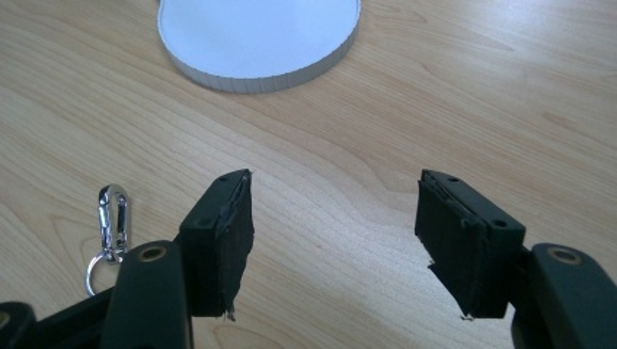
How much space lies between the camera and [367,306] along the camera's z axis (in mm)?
169

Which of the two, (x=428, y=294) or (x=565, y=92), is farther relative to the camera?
(x=565, y=92)

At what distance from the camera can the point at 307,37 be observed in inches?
9.63

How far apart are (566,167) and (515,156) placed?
31 mm

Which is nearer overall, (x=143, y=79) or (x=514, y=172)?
(x=514, y=172)

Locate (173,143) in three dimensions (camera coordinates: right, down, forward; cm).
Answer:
(-9.3, -2.2, 22.0)

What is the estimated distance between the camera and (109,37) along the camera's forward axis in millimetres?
272

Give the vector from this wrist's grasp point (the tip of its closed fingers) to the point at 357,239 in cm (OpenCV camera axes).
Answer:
(2.0, 3.2, 7.3)

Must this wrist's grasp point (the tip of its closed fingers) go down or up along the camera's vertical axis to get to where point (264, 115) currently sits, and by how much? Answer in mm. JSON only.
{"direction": "up", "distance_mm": 49}

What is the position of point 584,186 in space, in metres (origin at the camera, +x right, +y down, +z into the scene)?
(0.172, 0.008, 0.195)

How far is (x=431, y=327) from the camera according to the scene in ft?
0.536

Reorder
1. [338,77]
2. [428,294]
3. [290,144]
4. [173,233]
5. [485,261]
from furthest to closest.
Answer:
1. [338,77]
2. [290,144]
3. [173,233]
4. [428,294]
5. [485,261]

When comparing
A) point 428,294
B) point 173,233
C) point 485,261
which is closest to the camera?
point 485,261

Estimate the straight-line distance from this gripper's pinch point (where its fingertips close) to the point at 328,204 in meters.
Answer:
0.084

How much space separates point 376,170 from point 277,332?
4.39 inches

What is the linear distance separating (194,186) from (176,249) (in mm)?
145

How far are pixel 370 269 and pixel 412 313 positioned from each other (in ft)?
0.100

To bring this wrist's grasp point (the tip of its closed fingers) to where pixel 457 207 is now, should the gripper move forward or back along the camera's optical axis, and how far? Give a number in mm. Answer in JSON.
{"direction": "back", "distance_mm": 33}

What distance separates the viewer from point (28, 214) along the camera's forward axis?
20.0 cm

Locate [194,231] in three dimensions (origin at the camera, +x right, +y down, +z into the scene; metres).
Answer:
(-0.024, 0.012, 0.068)

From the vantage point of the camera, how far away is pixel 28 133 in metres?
0.229

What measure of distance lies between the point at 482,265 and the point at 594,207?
179 millimetres

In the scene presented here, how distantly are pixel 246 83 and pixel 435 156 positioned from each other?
14.2 centimetres

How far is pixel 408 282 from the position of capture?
0.570ft

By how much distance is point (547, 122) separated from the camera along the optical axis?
0.711ft

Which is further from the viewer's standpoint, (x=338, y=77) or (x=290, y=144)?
(x=338, y=77)

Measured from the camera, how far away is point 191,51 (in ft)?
0.793
